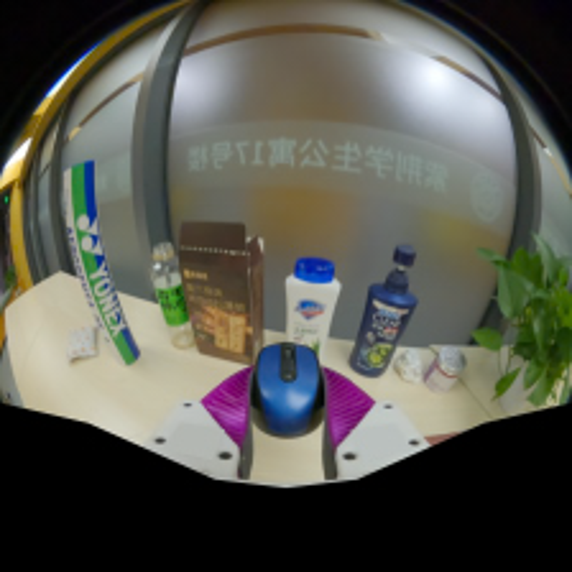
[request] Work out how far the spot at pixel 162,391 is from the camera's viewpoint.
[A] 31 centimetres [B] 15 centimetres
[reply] [A] 31 centimetres
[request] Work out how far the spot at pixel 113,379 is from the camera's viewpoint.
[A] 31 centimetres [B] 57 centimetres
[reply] [A] 31 centimetres
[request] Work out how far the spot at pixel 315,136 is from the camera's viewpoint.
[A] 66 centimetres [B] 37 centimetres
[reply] [B] 37 centimetres
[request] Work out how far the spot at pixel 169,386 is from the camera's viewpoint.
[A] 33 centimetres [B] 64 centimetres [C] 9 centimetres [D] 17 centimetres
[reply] [A] 33 centimetres
